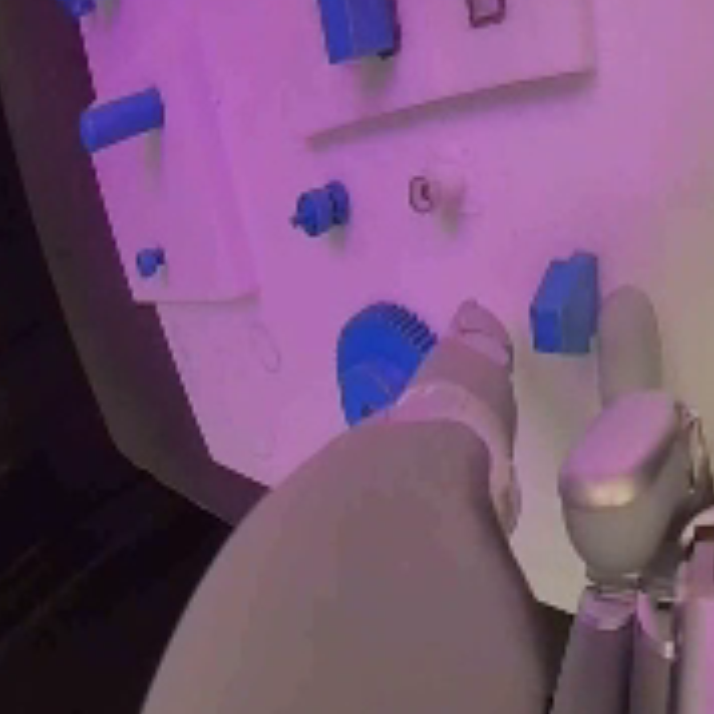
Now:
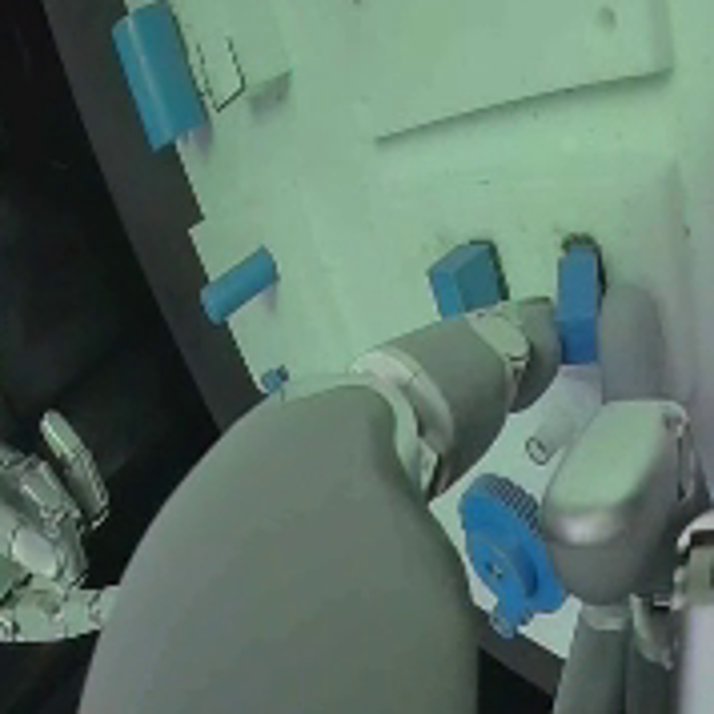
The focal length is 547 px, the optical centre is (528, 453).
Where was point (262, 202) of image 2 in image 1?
[158, 40]
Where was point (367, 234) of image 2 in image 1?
[258, 36]
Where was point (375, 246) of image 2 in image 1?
[264, 44]
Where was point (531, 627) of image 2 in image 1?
hidden
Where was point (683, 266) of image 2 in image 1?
out of view
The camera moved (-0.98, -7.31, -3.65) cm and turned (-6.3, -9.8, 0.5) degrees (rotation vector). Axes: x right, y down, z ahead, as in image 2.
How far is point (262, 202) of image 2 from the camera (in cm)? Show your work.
In image 1: (158, 40)
Lens distortion: too large to triangulate
Depth ~ 22.8 cm
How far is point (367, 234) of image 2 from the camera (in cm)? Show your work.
In image 1: (258, 36)
Lens distortion: too large to triangulate
Depth ~ 20.2 cm
